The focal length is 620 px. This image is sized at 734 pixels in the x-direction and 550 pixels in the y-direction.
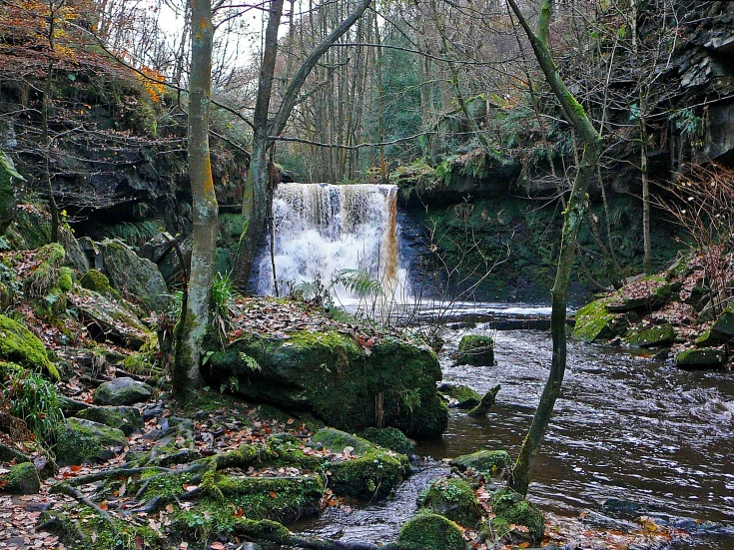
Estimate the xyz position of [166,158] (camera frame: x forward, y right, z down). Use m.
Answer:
(17.77, -5.73, -3.34)

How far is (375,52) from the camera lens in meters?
30.8

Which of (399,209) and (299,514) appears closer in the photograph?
(299,514)

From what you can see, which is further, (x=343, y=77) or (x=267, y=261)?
(x=343, y=77)

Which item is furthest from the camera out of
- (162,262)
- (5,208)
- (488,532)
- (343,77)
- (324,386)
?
(343,77)

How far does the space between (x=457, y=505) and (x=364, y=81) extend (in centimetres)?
2880

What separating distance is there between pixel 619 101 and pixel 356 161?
17.7 m

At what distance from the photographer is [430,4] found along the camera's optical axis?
17906mm

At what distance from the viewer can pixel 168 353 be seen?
6.66 m

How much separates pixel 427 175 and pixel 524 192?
3470 mm

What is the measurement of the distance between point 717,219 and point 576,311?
5.46 m

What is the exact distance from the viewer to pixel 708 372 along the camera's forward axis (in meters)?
10.2

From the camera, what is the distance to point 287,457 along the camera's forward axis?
5.11 meters

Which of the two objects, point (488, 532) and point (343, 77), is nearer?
point (488, 532)

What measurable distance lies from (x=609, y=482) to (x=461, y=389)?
2.96 metres

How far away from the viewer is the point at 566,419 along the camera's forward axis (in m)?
7.91

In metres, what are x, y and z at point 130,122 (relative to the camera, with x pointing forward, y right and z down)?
(15.84, -6.02, -3.89)

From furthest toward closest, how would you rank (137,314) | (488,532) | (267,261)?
(267,261) → (137,314) → (488,532)

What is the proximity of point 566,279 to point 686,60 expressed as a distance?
13661 mm

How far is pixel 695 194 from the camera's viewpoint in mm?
13914

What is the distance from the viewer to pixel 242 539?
4.02 meters

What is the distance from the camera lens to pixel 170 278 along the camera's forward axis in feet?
56.5

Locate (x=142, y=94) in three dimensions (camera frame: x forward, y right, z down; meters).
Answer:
(16.05, -5.79, -4.66)
